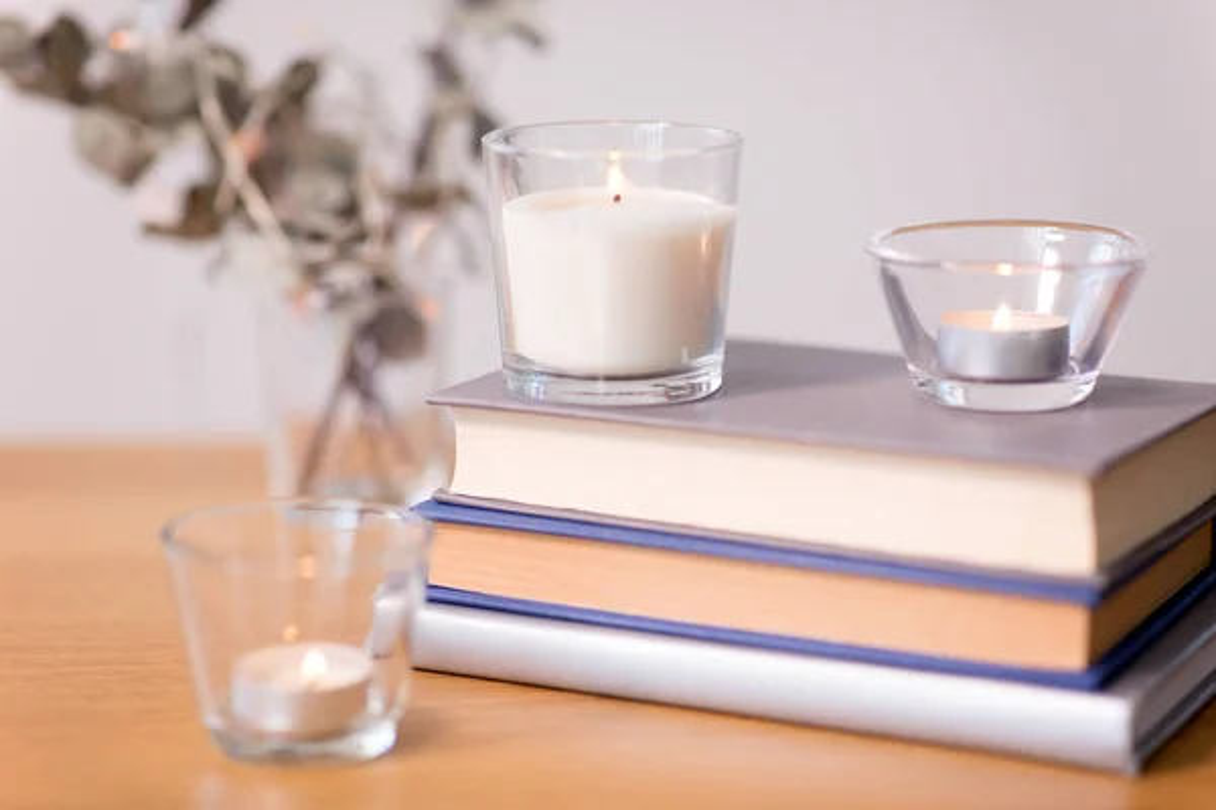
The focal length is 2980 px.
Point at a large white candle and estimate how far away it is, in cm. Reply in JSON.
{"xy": [617, 278], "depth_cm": 85.7}
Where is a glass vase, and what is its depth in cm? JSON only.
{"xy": [355, 397], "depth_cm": 117.5}
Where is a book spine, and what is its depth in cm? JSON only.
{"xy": [779, 689], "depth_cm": 82.4}
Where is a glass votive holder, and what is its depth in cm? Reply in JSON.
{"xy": [613, 258], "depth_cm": 85.6}
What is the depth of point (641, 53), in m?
1.48
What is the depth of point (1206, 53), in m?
1.42
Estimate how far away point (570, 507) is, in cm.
85.5
